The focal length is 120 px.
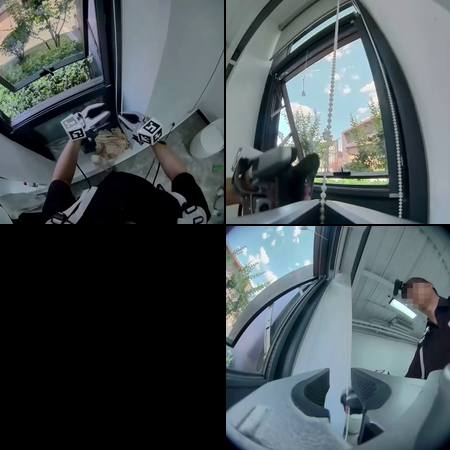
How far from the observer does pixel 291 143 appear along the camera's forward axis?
790 mm

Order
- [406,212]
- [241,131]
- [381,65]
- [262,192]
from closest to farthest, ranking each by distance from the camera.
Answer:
[262,192] → [406,212] → [381,65] → [241,131]

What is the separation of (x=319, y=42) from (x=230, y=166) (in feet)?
2.667

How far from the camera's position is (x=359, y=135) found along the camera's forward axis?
62.0cm

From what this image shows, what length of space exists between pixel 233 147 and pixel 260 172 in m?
0.558

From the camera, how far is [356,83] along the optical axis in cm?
64.9

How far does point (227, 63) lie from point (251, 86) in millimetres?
1420

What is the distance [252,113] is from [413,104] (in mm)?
774

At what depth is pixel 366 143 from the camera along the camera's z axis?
1.975ft

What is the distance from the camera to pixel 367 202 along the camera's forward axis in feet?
0.773

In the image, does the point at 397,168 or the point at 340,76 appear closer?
the point at 397,168

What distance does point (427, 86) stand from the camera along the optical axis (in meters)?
0.245

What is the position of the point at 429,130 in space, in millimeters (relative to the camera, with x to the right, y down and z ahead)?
(185, 26, 210)

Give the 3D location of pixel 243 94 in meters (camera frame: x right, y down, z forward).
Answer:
(-0.562, -0.137, 0.607)

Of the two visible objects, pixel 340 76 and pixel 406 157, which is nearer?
pixel 406 157

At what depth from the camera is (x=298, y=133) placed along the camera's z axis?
80.1 centimetres

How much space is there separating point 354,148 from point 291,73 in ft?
2.181

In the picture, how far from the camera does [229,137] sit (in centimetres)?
45.8

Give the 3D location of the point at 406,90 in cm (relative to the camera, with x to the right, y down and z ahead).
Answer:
(15.6, -5.6, 26.6)

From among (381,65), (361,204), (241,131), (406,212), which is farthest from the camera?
(241,131)

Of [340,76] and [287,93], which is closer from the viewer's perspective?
[340,76]

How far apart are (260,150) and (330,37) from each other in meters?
0.730

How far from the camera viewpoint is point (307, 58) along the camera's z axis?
0.716 m
